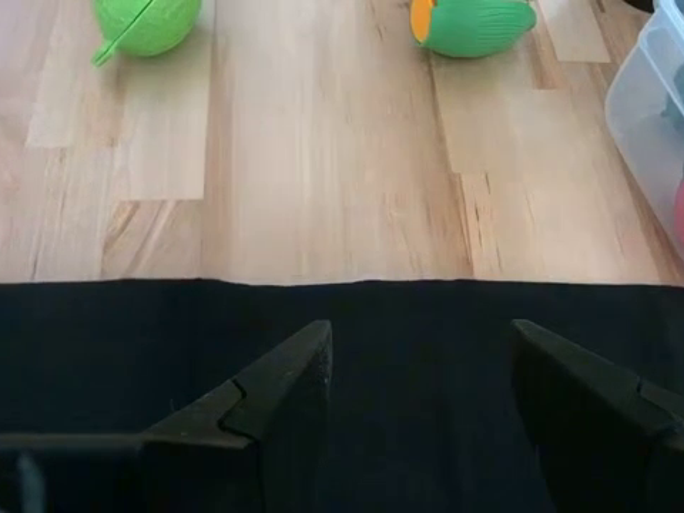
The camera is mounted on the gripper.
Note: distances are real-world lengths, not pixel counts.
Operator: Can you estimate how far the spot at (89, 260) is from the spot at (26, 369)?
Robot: My estimate is 5.8 cm.
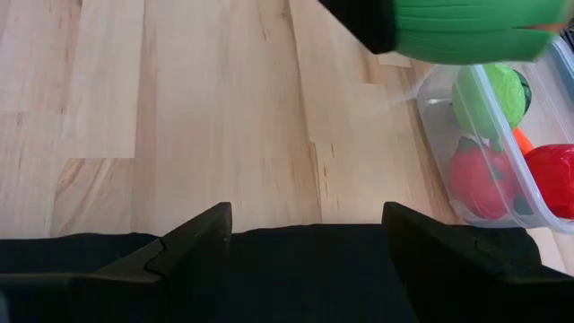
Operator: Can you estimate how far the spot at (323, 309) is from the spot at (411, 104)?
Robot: My estimate is 21.9 cm.
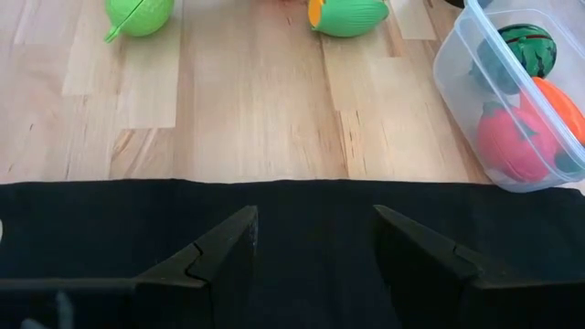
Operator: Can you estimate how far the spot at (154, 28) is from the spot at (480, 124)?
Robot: My estimate is 30.2 cm.
